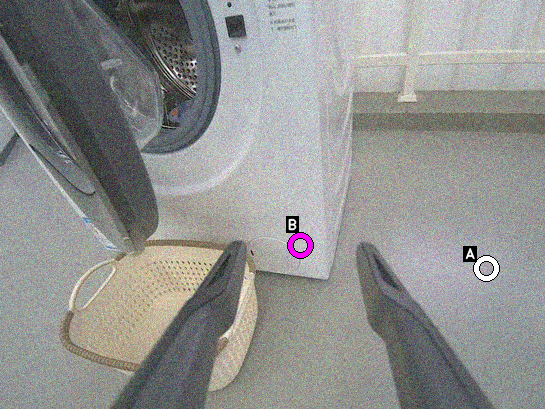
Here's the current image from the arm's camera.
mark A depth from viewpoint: 484 millimeters
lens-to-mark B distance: 471 millimeters
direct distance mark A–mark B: 357 millimeters
